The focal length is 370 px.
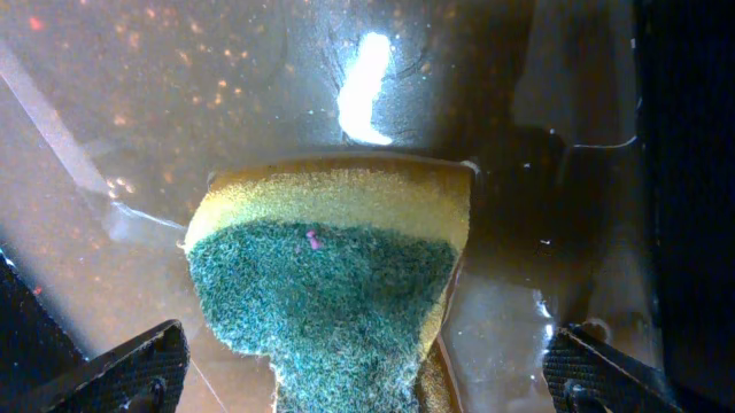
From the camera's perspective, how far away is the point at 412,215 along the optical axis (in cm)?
7.5

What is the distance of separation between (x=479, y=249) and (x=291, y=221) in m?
0.045

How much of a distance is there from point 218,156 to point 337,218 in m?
0.036

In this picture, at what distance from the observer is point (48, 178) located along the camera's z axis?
101 millimetres

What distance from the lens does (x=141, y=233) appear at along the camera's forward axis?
0.342 feet

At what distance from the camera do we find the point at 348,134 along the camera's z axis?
0.082 metres

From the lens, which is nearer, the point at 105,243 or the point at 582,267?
the point at 582,267

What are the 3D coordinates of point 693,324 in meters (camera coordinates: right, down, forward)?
(0.076, 0.028, 0.086)

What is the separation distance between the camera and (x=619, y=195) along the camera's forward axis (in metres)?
0.078

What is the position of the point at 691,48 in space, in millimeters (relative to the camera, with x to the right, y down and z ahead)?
(57, -27, 65)

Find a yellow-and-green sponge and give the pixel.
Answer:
(333, 270)

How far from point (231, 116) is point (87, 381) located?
57 mm

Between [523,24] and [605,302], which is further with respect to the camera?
[605,302]

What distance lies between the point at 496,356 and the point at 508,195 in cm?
4.8

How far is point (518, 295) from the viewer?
9.2 centimetres

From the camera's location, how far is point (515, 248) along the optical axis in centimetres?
8.7

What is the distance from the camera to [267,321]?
7.9 cm

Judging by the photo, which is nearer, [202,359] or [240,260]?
[240,260]
